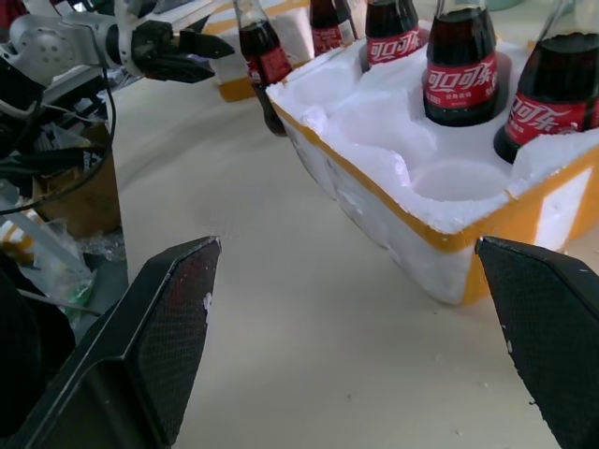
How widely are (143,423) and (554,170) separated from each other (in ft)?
0.69

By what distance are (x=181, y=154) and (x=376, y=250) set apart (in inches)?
13.67

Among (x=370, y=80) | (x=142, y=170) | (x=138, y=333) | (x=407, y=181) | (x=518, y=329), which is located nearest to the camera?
(x=138, y=333)

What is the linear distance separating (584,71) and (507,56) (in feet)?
0.23

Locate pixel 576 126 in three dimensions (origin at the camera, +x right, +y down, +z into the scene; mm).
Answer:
(162, -56, 210)

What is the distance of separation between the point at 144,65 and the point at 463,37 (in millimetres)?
358

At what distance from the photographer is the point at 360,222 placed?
0.31 metres

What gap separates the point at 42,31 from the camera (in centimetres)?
41.4

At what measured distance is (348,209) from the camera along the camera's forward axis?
0.32m

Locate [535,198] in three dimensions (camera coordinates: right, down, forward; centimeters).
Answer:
(12.6, -1.3, 19.1)

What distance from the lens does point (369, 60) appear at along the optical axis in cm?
34.2

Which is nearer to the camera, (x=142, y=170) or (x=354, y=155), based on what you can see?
(x=354, y=155)

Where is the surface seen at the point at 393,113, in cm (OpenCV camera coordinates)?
(7.8, -8.8, 29.2)

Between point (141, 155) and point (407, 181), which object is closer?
point (407, 181)

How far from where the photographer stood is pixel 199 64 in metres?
0.45

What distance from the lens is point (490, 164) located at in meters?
0.24

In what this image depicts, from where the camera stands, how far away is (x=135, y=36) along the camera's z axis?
427 mm

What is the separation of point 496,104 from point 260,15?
260mm

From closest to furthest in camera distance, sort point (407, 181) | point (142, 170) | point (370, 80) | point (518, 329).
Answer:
point (518, 329)
point (407, 181)
point (370, 80)
point (142, 170)

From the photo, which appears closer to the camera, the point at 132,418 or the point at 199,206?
the point at 132,418

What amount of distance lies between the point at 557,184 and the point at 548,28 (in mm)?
86

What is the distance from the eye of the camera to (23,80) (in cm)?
43.1

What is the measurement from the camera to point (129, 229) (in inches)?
17.97
